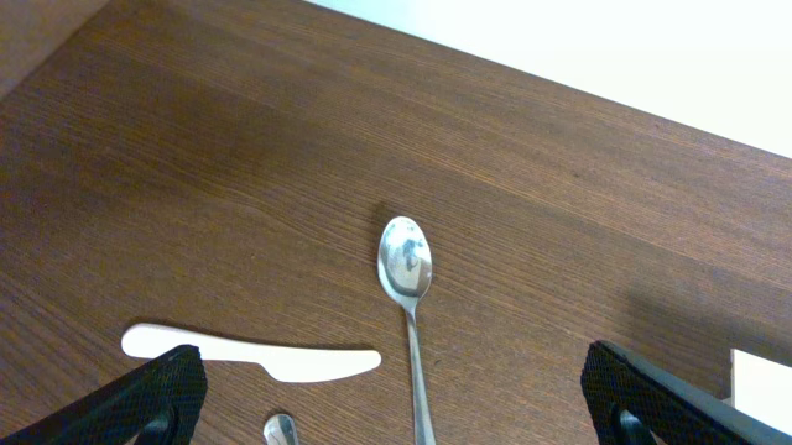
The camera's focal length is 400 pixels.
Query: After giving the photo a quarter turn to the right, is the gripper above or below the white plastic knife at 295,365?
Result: Below.
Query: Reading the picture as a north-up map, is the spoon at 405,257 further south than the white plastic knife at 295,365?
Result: No.
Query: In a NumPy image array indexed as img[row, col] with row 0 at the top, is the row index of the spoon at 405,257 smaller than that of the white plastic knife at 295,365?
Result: Yes.
